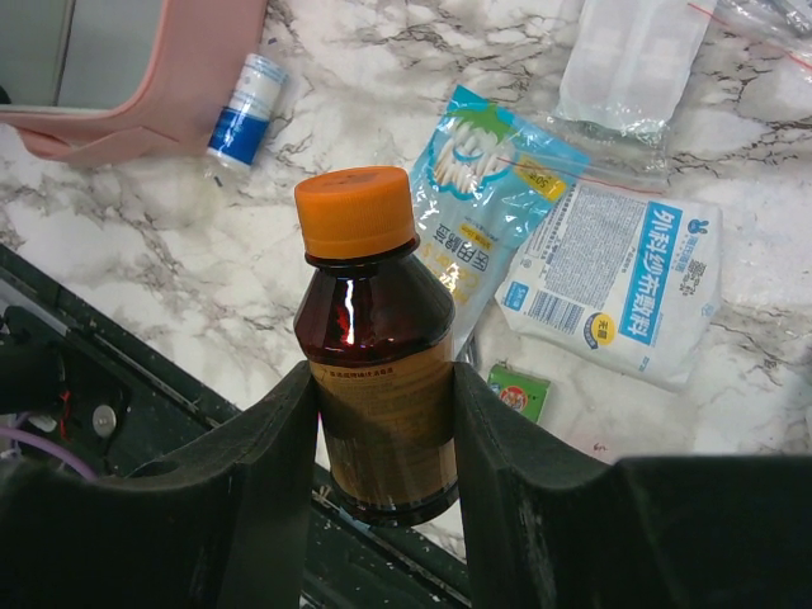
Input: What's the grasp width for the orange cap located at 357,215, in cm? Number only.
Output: 2.7
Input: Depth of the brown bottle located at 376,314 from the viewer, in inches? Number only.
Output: 4.7
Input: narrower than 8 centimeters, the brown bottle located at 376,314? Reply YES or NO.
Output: YES
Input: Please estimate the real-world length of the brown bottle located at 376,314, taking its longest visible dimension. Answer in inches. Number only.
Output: 3.9
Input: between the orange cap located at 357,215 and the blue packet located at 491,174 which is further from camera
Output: blue packet
